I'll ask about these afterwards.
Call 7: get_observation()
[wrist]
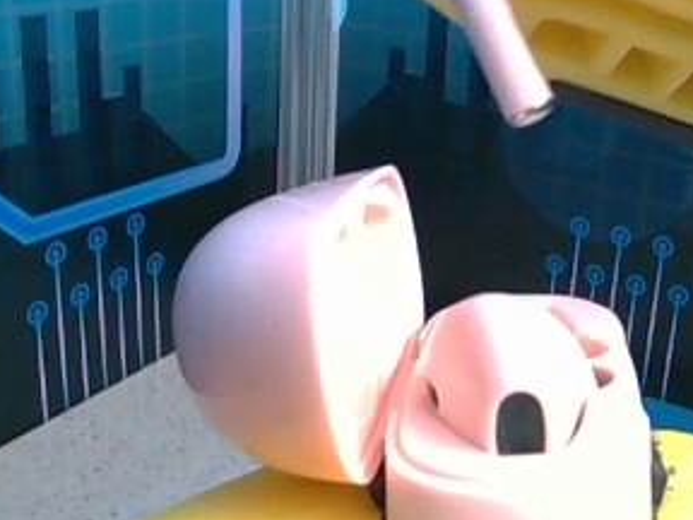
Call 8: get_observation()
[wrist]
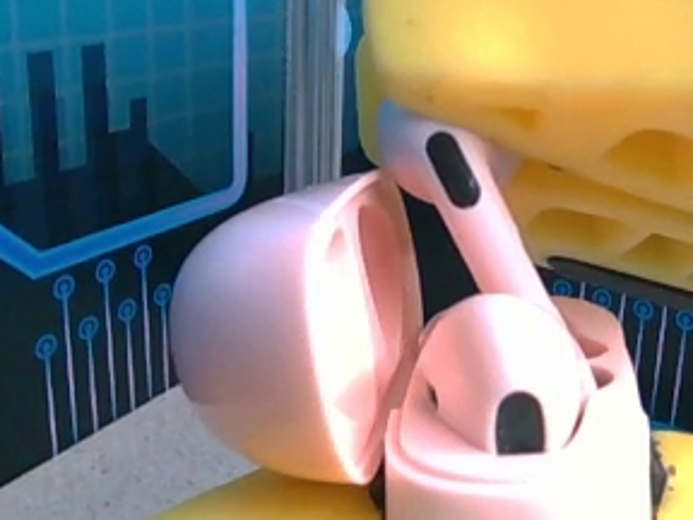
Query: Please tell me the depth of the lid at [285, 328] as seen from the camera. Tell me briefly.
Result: Maybe 71 mm.
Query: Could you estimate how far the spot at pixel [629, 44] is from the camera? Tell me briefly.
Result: Its depth is about 77 mm.
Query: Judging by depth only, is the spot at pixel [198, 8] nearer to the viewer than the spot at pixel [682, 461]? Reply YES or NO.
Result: NO
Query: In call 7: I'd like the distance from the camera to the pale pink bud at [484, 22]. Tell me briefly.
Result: About 105 mm from the camera.
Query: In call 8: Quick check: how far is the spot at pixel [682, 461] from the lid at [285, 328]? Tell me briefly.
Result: Roughly 36 mm.
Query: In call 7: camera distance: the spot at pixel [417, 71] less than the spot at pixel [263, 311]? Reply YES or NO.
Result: NO
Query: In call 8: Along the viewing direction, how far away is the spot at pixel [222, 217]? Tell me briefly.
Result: It's about 839 mm away.
